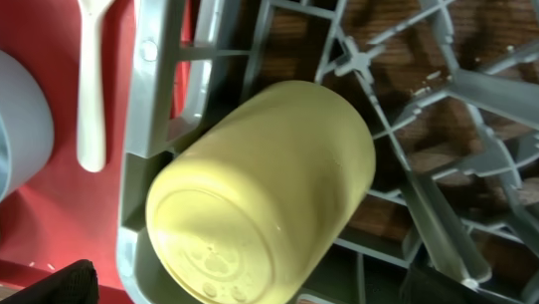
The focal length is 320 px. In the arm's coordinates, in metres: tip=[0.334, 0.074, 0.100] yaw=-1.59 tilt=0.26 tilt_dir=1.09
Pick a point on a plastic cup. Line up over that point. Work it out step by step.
Plastic cup: pixel (259, 195)
Where the gripper would land: (251, 271)
Offset right in the picture ≈ 0.002 m
Offset up in the picture ≈ 0.023 m
Picture right, in the arm's axes = (cos(yaw), sin(yaw)) = (cos(-1.59), sin(-1.59)) = (-0.019, -1.000)
Picture up, in the arm's axes = (-sin(yaw), cos(yaw)) = (1.000, -0.019)
Move = offset right × picture right + offset up × picture up = 0.002 × (-0.019, -1.000) + 0.023 × (1.000, -0.019) = (0.023, -0.002) m
New position = tip + move = (0.334, 0.074) + (0.023, -0.002) = (0.357, 0.072) m
Distance to move = √(0.023² + (-0.002)²) = 0.023 m
Lined up already (within 0.02 m)? 0.023 ≥ 0.02, so no
